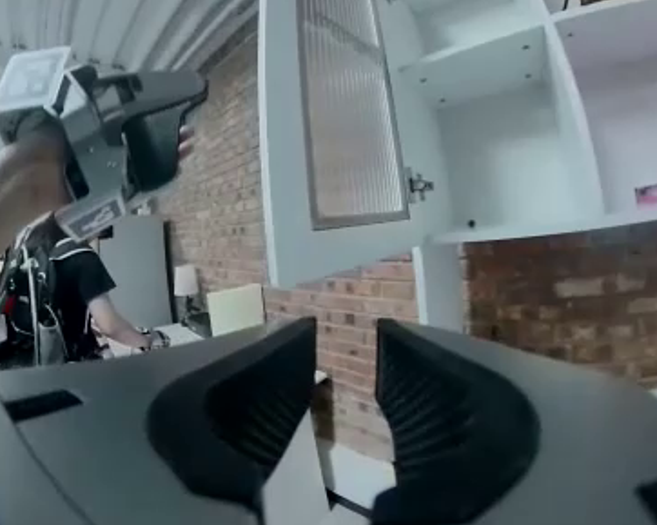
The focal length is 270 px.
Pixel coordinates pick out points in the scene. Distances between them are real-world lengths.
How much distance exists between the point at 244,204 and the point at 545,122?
1.259 meters

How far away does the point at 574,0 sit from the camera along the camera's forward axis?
0.650 feet

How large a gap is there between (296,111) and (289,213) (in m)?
0.105

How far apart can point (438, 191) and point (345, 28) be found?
0.363 meters

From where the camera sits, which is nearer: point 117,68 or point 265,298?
point 265,298

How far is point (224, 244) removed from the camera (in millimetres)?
1506

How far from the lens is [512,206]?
1.722 feet

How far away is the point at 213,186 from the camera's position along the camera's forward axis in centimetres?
152.3

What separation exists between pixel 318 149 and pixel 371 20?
1.032ft

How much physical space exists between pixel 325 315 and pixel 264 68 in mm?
945

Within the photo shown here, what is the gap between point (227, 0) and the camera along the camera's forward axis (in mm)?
975

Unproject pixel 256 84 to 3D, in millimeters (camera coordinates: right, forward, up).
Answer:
(-375, 1150, 855)

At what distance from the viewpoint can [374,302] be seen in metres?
0.922

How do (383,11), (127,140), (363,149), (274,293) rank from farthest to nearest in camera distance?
1. (274,293)
2. (383,11)
3. (363,149)
4. (127,140)

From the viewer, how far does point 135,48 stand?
1.606m

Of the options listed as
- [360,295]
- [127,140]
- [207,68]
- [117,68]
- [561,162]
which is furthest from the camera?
[117,68]

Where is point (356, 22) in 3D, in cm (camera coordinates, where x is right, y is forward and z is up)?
(3.9, 31.9, 36.6)

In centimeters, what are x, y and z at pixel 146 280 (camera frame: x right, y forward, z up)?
(-136.1, 193.3, -19.1)

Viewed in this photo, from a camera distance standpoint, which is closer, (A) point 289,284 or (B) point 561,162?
(A) point 289,284

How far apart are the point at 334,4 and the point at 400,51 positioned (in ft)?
0.687

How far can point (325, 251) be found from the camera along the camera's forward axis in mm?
278

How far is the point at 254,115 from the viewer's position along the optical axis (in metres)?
1.182

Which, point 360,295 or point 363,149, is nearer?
point 363,149
